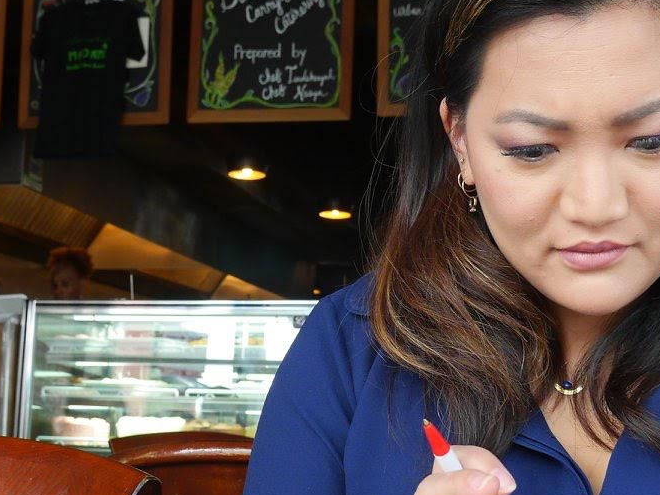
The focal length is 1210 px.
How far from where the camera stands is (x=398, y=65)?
5.37 metres

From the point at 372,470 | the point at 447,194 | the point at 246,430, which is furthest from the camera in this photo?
the point at 246,430

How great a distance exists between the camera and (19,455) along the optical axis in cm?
124

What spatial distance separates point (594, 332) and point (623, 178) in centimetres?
27

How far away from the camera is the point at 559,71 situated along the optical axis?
1.16 m

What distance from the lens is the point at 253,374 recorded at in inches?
182

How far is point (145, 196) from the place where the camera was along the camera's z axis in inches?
324

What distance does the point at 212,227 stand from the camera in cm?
986

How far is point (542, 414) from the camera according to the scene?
1.25m

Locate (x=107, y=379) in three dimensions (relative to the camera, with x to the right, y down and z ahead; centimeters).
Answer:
(-90, 53, 480)

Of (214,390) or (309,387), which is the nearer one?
(309,387)

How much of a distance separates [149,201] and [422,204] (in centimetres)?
697

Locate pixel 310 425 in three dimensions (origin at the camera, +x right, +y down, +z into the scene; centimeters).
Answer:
(-2, 19, 127)

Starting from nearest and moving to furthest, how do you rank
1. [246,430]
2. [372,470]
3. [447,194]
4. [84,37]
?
[372,470] < [447,194] < [246,430] < [84,37]

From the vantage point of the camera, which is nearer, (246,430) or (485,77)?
(485,77)

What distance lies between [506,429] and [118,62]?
457cm

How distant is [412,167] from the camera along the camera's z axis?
1519 millimetres

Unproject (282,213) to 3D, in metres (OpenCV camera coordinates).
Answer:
(-0.40, -0.28, 10.18)

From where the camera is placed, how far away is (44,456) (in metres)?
1.23

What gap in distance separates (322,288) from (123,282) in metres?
3.93

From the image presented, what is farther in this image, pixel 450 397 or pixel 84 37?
pixel 84 37

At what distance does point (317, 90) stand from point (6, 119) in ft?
5.75

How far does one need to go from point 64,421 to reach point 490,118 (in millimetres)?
3690
